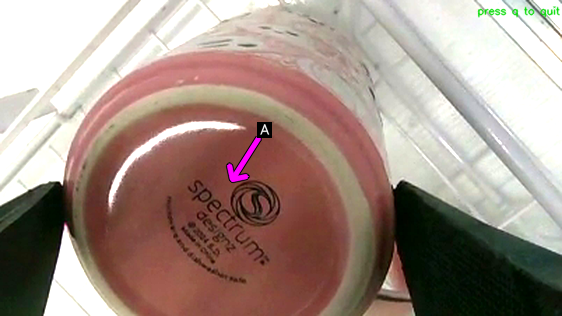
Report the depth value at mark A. I'd say 4.8 in.
